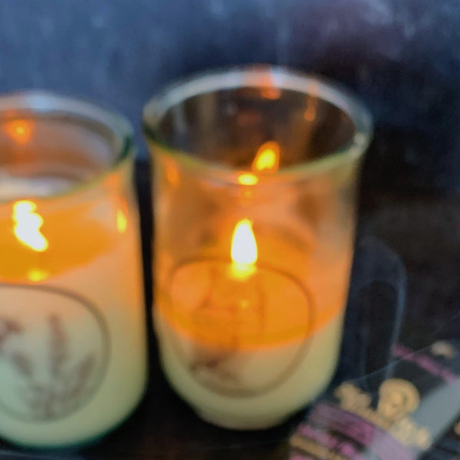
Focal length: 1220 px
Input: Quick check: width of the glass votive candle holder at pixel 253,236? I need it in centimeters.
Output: Maybe 5.9 cm.
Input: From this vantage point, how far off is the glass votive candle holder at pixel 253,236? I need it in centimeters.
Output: Estimated at 35.6 cm.
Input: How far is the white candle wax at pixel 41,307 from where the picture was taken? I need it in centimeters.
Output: I'd estimate 34.1 cm.
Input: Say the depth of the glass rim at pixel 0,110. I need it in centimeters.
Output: It's about 37.7 cm away.
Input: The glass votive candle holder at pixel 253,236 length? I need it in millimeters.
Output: 107 mm or so.
